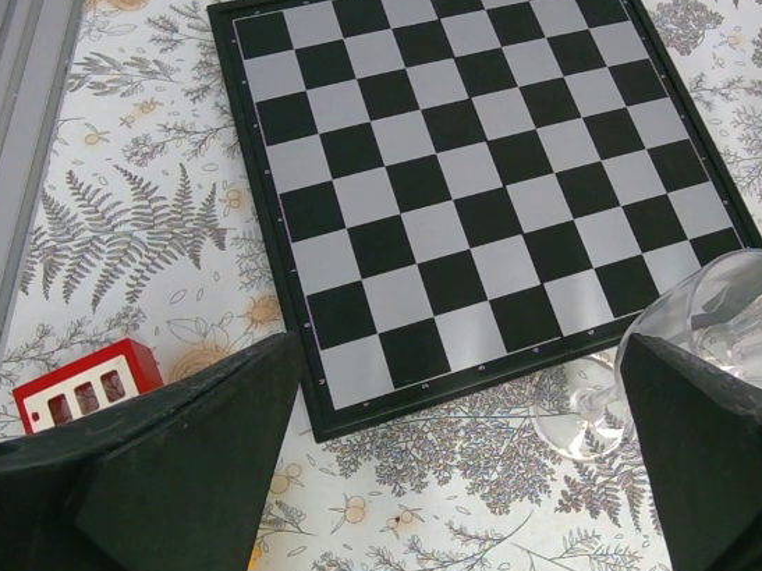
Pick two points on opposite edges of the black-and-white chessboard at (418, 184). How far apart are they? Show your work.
True size: about 31.1 cm
Edges: (262, 224), (694, 114)
Size in the image = sqrt((694 - 262)^2 + (224 - 114)^2) = 446 px
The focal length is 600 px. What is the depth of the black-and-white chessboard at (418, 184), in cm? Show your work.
Depth = focal length * true size / size in the image = 600 * 31.1 / 446 = 41.8 cm
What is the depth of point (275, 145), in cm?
39.4
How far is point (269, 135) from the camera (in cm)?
39.6
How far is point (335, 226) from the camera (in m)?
0.380
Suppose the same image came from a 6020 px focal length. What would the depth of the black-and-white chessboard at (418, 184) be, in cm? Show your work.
Depth = focal length * true size / size in the image = 6020 * 31.1 / 446 = 419.8 cm
